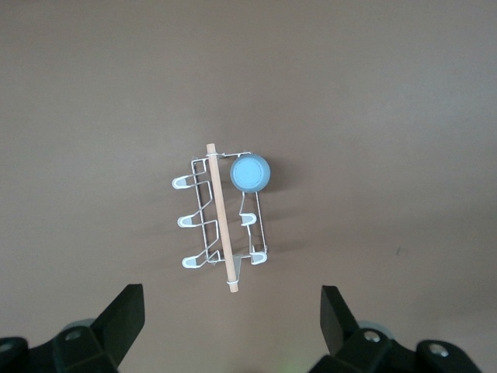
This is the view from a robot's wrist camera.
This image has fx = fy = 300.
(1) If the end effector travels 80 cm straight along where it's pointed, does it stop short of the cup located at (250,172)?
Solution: no
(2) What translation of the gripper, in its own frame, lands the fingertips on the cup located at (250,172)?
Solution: right: 0.9 cm, then up: 6.2 cm, then forward: 34.3 cm
